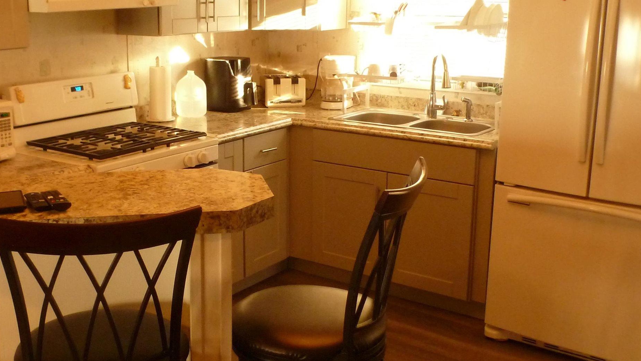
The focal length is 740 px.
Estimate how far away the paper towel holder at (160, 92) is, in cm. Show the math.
Opposite edges: (158, 56), (158, 121)
True size ≈ 34.9 cm
Size in pixels = 121 − 56 = 65 px
Depth = focal length × true size ÷ size in pixels = 740 × 34.9 ÷ 65 = 397.3 cm
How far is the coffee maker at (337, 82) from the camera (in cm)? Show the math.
Opposite edges: (338, 54), (336, 109)
True size ≈ 32.0 cm
Size in pixels = √((338 − 336)² + (109 − 54)²) = 55 px
Depth = focal length × true size ÷ size in pixels = 740 × 32.0 ÷ 55 = 430.5 cm
